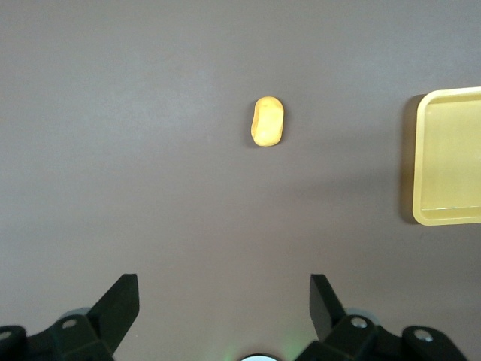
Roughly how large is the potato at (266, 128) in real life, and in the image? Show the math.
Real size: about 9.3 cm
Edges: (265, 147), (270, 96)
Size in the image = sqrt((270 - 265)^2 + (147 - 96)^2) = 51 px
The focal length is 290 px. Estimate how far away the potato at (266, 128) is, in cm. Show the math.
Distance = focal length * real size / size in the image = 290 * 9.3 / 51 = 52.9 cm
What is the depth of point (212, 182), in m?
0.600
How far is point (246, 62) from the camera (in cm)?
55.5
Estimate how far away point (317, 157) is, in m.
0.583
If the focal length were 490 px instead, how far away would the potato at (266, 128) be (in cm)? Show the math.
Distance = focal length * real size / size in the image = 490 * 9.3 / 51 = 89.4 cm
